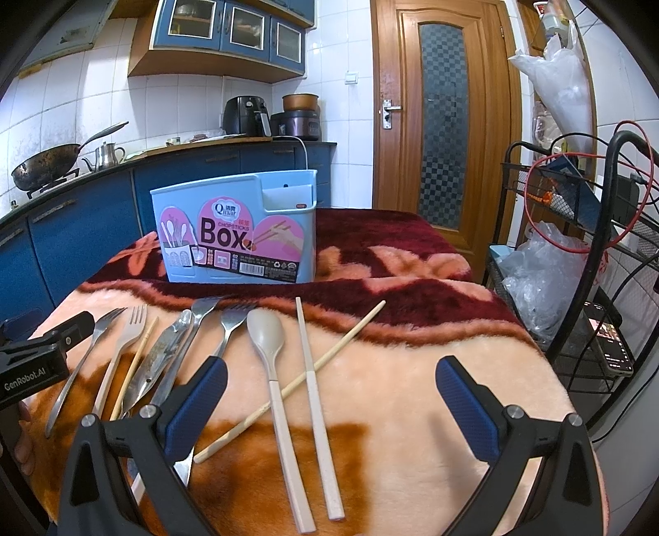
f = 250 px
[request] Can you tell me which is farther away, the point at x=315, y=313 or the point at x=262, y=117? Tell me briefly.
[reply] The point at x=262, y=117 is farther.
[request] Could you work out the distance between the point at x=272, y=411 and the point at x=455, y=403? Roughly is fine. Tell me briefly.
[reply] That's roughly 0.10 m.
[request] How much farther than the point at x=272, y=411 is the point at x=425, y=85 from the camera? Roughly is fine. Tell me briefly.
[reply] That's about 0.84 m.
